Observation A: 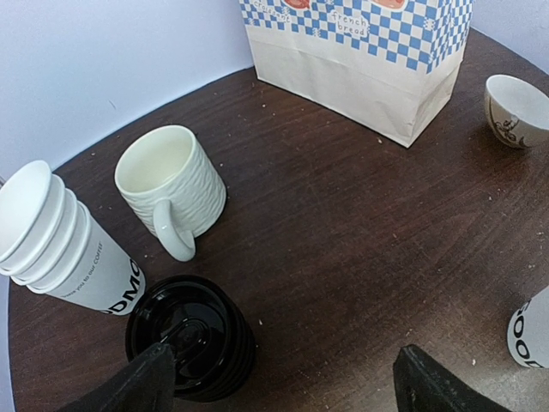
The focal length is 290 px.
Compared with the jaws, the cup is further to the left in the image.
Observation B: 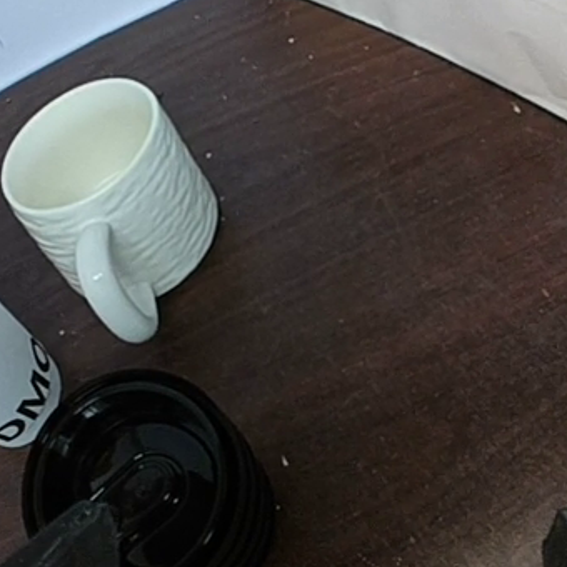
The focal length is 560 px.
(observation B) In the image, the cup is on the left.
